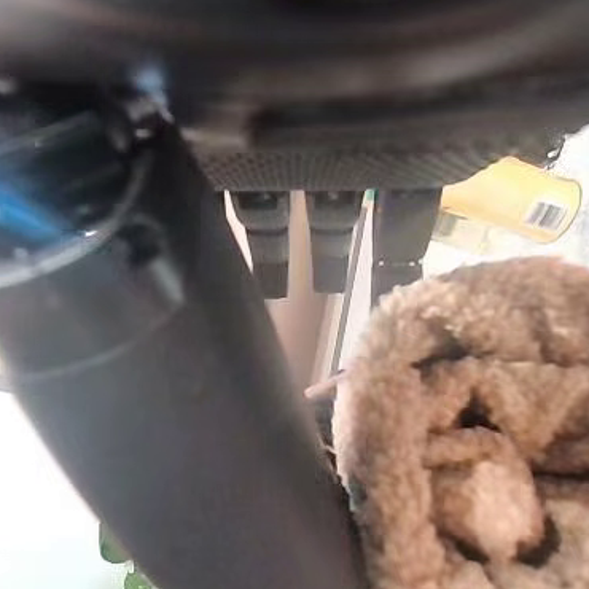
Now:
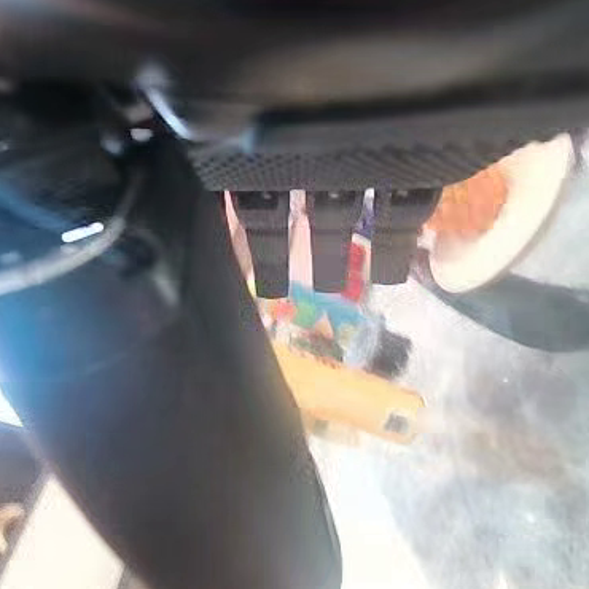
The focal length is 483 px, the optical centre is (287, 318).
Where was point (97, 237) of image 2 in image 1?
moved
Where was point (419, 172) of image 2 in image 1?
on the gripper
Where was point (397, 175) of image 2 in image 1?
on the gripper
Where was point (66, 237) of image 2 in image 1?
moved
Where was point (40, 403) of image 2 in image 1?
on the gripper
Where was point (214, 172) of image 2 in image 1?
on the gripper
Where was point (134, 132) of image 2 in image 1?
on the gripper
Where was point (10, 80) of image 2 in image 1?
on the gripper
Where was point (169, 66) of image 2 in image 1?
on the gripper
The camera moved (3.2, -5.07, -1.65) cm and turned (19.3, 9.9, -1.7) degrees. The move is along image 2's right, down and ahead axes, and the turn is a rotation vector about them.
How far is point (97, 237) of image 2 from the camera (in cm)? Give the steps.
Same point in image 1: it moved, so can't triangulate
Estimated depth: about 6.0 cm
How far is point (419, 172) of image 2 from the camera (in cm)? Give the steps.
Same point in image 1: it moves with the camera, so can't triangulate
Estimated depth: about 7.3 cm
